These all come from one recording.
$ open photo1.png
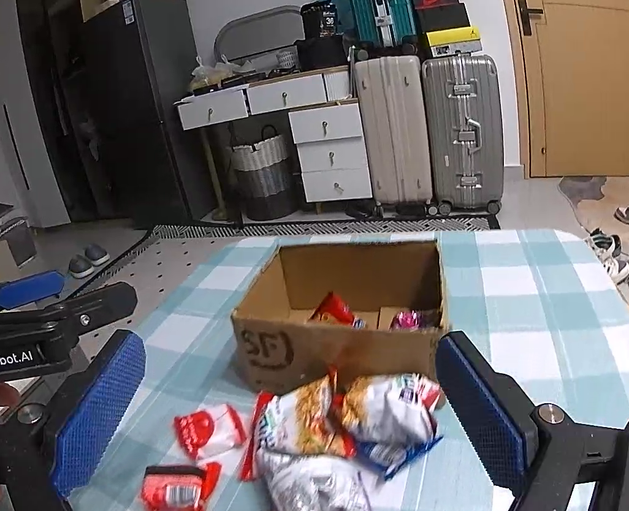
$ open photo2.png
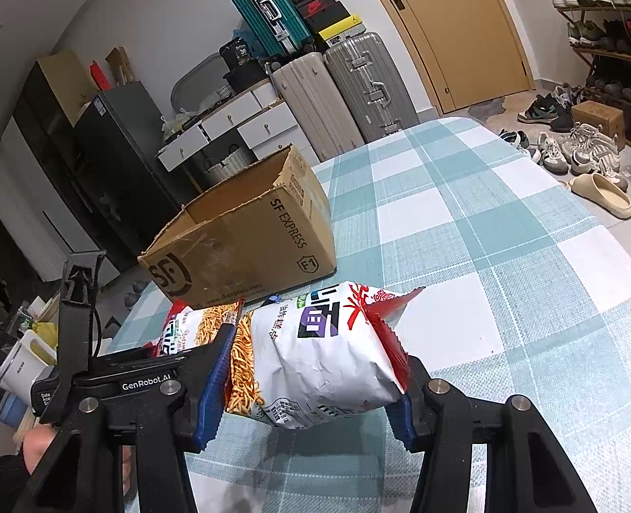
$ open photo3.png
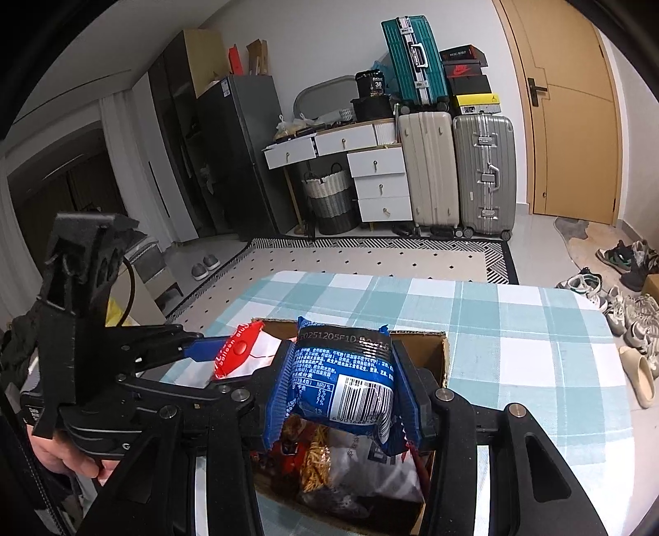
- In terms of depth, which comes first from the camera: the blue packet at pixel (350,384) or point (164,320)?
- The blue packet at pixel (350,384)
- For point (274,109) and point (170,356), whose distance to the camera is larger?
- Point (274,109)
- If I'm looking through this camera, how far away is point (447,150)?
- 4 ft
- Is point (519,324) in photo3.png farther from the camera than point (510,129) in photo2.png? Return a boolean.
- False
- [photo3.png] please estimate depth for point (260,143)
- 5 ft
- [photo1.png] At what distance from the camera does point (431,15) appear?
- 5 ft
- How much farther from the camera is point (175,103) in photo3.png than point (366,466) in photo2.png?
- 5 ft
